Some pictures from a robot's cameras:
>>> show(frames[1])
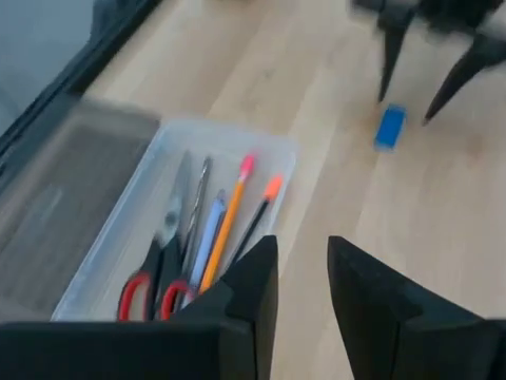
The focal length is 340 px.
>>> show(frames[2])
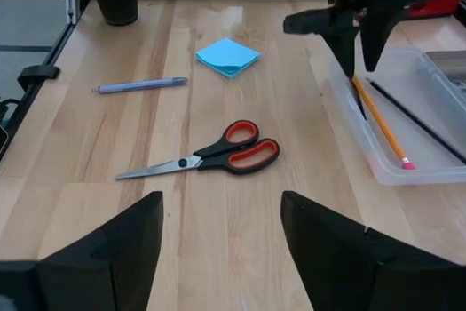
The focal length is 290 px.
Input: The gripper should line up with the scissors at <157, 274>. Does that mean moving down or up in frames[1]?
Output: down
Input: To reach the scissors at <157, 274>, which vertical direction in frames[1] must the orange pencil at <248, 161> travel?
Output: down
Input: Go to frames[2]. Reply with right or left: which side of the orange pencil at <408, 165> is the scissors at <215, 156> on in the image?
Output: left
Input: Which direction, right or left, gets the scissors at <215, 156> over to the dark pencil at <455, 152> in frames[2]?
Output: right
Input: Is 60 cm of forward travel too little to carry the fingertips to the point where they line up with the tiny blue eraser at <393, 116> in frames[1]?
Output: No
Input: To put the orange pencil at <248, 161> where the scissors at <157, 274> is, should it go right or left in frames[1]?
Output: left
